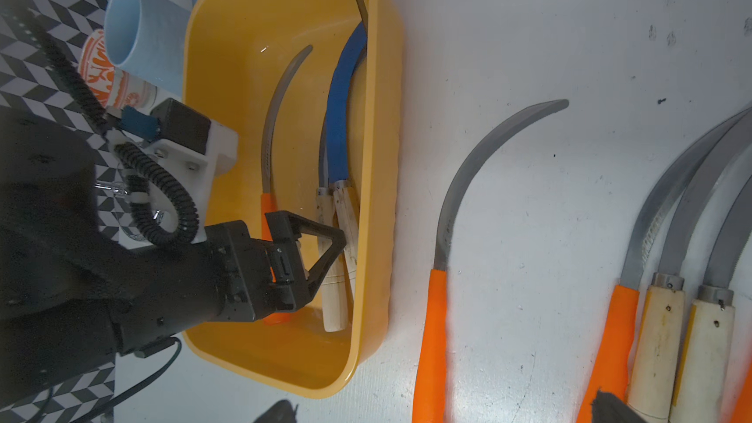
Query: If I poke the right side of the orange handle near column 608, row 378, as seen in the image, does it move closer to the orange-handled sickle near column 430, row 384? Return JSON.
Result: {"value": "yes"}
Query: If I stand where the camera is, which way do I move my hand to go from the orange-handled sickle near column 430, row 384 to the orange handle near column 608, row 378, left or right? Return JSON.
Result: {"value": "right"}
